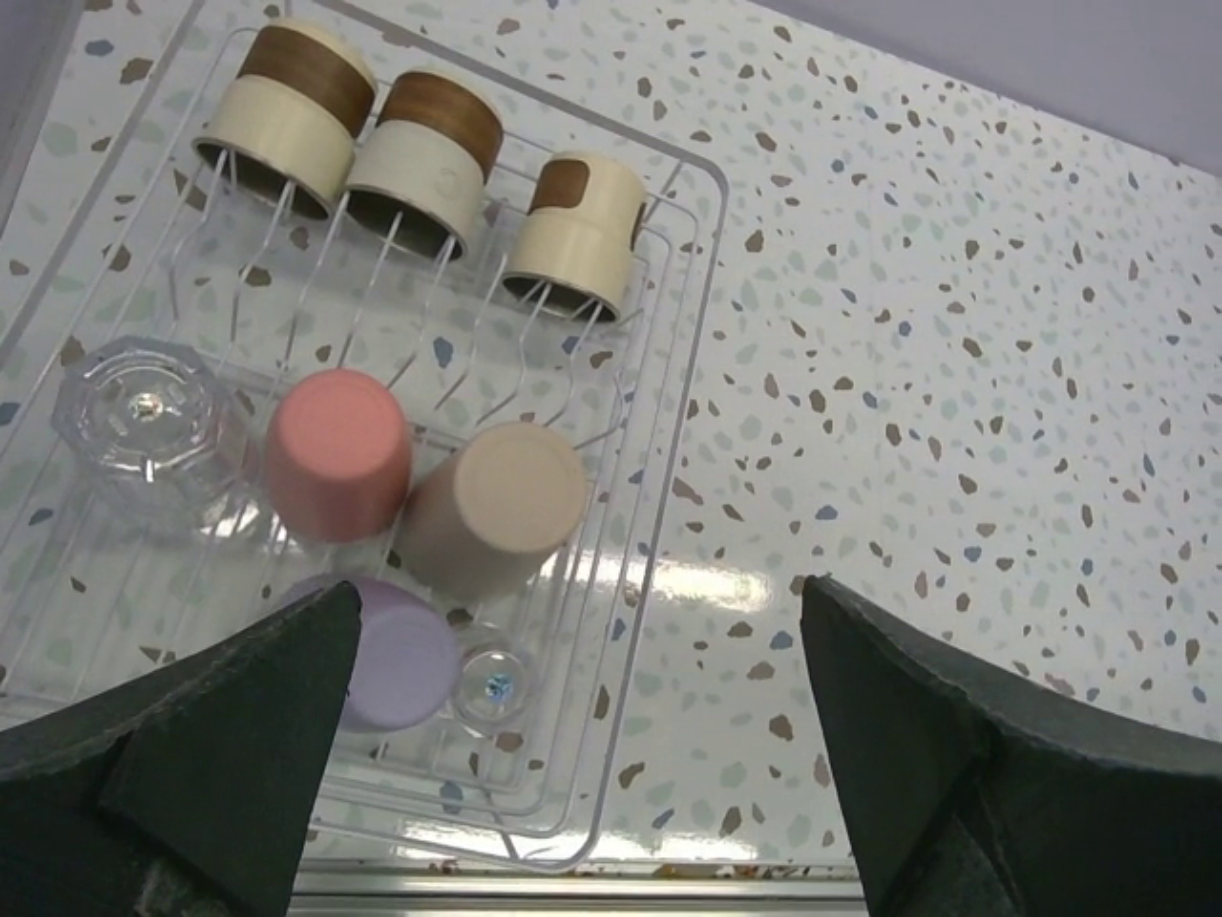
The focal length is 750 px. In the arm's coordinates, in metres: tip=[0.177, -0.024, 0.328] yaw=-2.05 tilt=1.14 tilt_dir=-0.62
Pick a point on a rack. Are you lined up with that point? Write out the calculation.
Rack: pixel (281, 297)
Spot straight below the gripper: (463, 638)
Offset right in the picture ≈ -0.112 m
Offset up in the picture ≈ 0.211 m
Picture right, in the arm's axes = (cos(yaw), sin(yaw)) = (cos(-2.05), sin(-2.05)) = (-0.461, -0.887)
Picture up, in the arm's axes = (-sin(yaw), cos(yaw)) = (0.887, -0.461)
Move = offset right × picture right + offset up × picture up = -0.112 × (-0.461, -0.887) + 0.211 × (0.887, -0.461) = (0.239, 0.002) m
Target = tip + move = (0.177, -0.024) + (0.239, 0.002) = (0.416, -0.022) m
Distance to move = √(0.239² + 0.002²) = 0.239 m
Lined up (within 0.02 m)? 0.239 ≥ 0.02, so no
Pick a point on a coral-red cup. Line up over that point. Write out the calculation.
Coral-red cup: pixel (337, 459)
Spot straight below the gripper: (463, 638)
Offset right in the picture ≈ -0.060 m
Offset up in the picture ≈ 0.075 m
Picture right, in the arm's axes = (cos(yaw), sin(yaw)) = (cos(-2.05), sin(-2.05)) = (-0.461, -0.887)
Picture up, in the arm's axes = (-sin(yaw), cos(yaw)) = (0.887, -0.461)
Move = offset right × picture right + offset up × picture up = -0.060 × (-0.461, -0.887) + 0.075 × (0.887, -0.461) = (0.094, 0.019) m
Target = tip + move = (0.177, -0.024) + (0.094, 0.019) = (0.271, -0.005) m
Distance to move = √(0.094² + 0.019²) = 0.096 m
Lined up already (within 0.02 m)? 0.096 ≥ 0.02, so no
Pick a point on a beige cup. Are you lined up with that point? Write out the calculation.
Beige cup: pixel (587, 205)
Spot straight below the gripper: (463, 638)
Offset right in the picture ≈ 0.057 m
Offset up in the picture ≈ 0.245 m
Picture right, in the arm's axes = (cos(yaw), sin(yaw)) = (cos(-2.05), sin(-2.05)) = (-0.461, -0.887)
Picture up, in the arm's axes = (-sin(yaw), cos(yaw)) = (0.887, -0.461)
Move = offset right × picture right + offset up × picture up = 0.057 × (-0.461, -0.887) + 0.245 × (0.887, -0.461) = (0.191, -0.164) m
Target = tip + move = (0.177, -0.024) + (0.191, -0.164) = (0.368, -0.188) m
Distance to move = √(0.191² + (-0.164)²) = 0.252 m
Lined up (within 0.02 m)? 0.252 ≥ 0.02, so no
